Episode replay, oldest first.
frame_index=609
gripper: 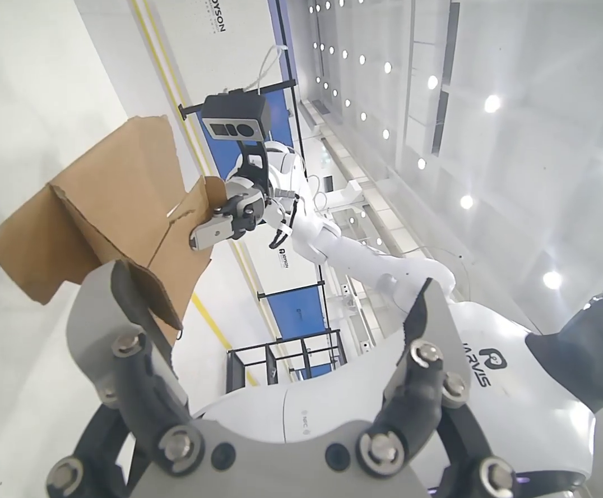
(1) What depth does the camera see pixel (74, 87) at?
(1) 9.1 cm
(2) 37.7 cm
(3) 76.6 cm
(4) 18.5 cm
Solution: (2)
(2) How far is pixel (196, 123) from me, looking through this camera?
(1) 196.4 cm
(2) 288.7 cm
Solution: (2)
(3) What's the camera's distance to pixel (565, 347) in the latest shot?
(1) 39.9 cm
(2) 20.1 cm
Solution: (1)
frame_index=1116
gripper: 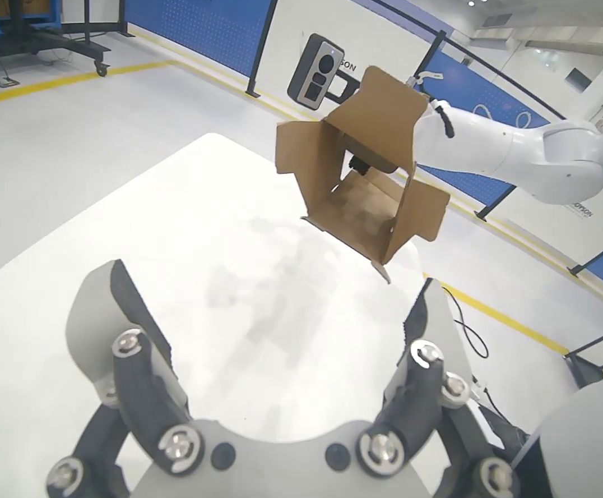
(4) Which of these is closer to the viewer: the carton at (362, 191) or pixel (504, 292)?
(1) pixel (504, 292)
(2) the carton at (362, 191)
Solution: (2)
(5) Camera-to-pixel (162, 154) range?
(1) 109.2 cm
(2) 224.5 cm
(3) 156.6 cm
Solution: (3)
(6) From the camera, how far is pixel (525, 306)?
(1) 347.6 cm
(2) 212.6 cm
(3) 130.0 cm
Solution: (2)
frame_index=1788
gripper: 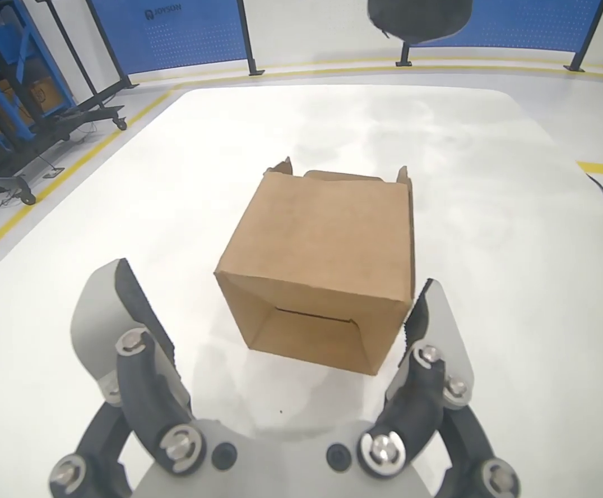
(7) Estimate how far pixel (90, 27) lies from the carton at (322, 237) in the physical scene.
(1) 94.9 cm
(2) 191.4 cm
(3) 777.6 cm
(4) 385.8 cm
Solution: (4)
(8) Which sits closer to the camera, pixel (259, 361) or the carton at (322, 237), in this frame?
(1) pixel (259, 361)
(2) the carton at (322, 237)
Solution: (2)
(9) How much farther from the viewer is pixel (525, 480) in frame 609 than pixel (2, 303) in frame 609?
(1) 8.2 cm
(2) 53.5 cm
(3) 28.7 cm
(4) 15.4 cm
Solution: (1)
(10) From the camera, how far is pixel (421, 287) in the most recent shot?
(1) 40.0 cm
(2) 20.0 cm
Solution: (2)
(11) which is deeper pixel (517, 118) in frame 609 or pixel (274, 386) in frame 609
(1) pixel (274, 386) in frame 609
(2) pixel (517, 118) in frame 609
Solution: (2)
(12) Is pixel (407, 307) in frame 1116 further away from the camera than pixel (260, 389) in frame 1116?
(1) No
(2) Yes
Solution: (2)
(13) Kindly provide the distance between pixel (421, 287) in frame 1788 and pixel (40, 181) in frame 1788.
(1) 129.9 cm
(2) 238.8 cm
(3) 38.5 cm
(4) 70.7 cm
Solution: (2)
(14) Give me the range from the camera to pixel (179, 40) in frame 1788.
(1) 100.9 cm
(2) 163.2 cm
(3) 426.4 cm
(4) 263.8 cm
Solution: (4)
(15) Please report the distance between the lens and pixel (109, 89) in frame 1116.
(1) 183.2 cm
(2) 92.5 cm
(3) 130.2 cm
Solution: (1)
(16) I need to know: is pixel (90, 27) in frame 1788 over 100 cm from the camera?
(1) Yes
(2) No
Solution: (1)
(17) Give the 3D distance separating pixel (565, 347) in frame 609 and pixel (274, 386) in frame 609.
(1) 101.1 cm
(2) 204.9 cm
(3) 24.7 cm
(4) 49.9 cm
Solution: (4)
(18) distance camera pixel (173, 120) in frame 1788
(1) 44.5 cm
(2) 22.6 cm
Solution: (1)
